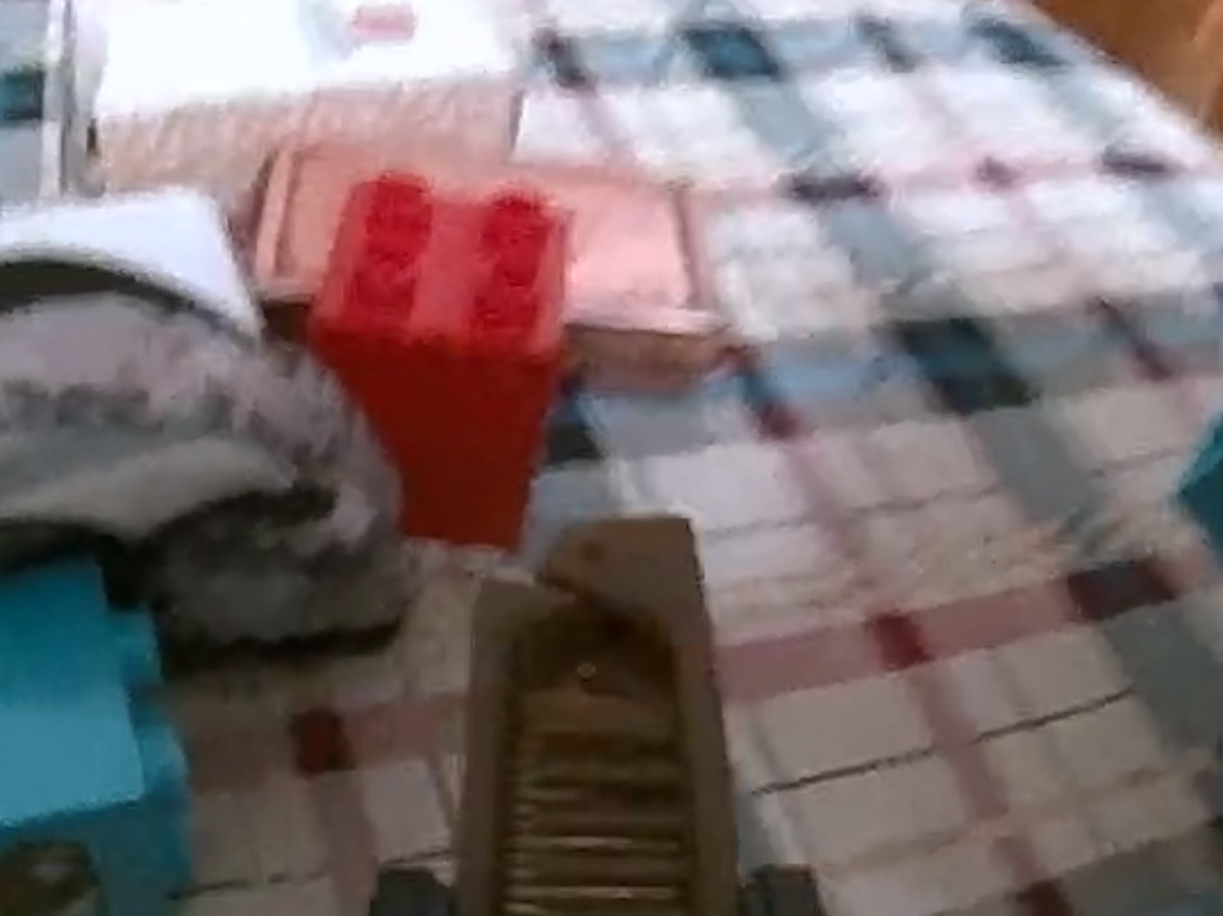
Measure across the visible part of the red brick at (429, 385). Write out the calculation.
Physical span ≈ 4.7 cm
Endpoints: (413, 538), (451, 190)
Span in pixels = √((451 - 413)² + (538 - 190)²) = 350 px
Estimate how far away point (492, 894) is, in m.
0.116
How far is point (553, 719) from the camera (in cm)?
12.8
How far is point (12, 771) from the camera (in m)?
0.123
